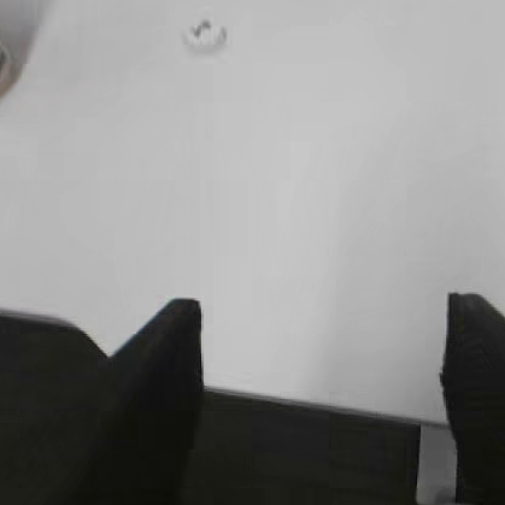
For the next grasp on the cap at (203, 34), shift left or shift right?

Going by the photo, left.

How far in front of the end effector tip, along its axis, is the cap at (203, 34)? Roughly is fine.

32 centimeters more.

